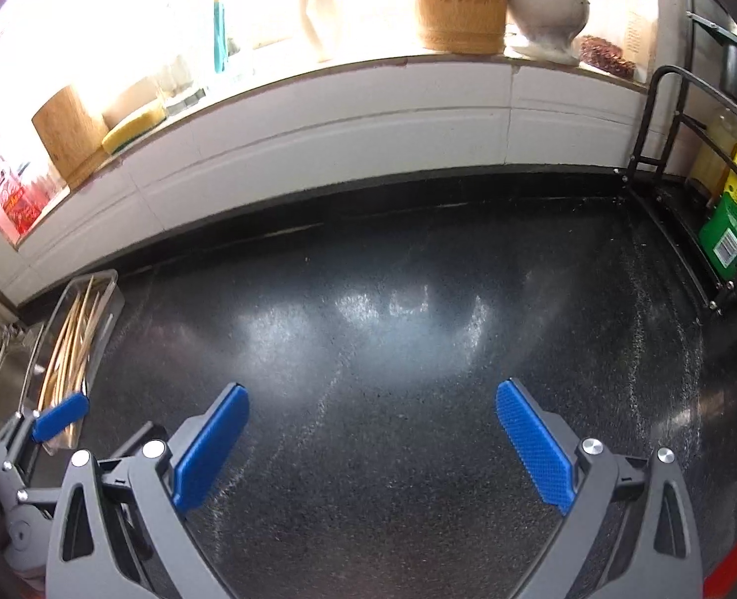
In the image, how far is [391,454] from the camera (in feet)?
0.636

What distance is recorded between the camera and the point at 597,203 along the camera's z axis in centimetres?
31.0

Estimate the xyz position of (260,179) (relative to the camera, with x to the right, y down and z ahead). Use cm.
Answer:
(-12.3, -13.6, 31.0)

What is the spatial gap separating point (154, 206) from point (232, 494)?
350mm

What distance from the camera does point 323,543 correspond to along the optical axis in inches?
6.26

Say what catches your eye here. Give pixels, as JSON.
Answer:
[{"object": "tray", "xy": [107, 297]}]

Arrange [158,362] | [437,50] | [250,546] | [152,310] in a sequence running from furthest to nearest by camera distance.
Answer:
[152,310] → [158,362] → [437,50] → [250,546]

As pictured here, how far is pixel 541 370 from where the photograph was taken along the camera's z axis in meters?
0.208

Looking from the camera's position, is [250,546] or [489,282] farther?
[489,282]

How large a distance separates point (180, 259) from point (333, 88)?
0.983 feet

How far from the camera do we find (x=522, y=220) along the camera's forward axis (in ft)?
1.005

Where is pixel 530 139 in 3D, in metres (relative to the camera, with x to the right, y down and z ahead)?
(0.185, -0.184, 0.276)

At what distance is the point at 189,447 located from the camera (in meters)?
0.068

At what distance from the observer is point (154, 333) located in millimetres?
293

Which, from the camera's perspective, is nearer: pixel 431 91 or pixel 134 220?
pixel 431 91

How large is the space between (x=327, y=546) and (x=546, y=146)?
446 mm

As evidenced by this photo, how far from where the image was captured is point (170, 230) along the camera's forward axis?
1.130ft

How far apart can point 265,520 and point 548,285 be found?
12.42 inches
